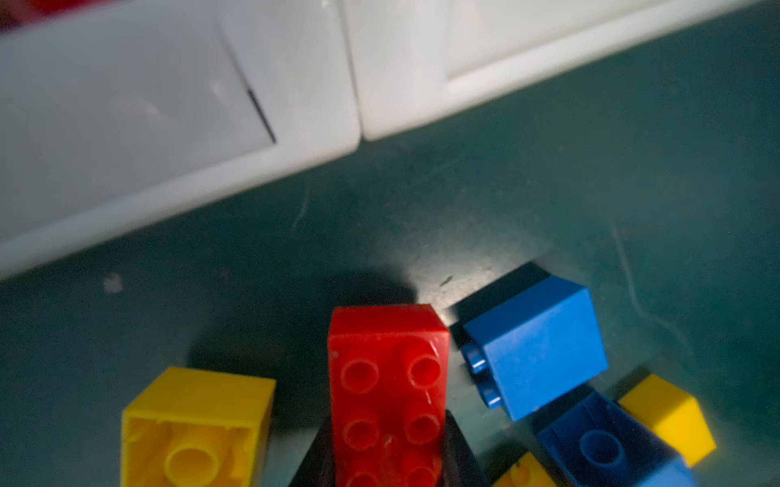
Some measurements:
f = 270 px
- Which of the yellow brick at (532,470) or the yellow lego at (196,423) could the wrist camera touch with a shorter straight move?
- The yellow lego
- In a depth map from this camera where larger values mean farther, would the yellow lego at (196,423) have a smaller value than the yellow brick at (532,470)?
- Yes
- Taking x as the pixel column, increasing rightward, which object would argmin over x return: the yellow lego at (196,423) or the yellow brick at (532,470)?
- The yellow lego
- If someone looked at this image through the back of the sheet, on which side of the yellow lego at (196,423) would they see the yellow brick at (532,470), left or right?
- Left
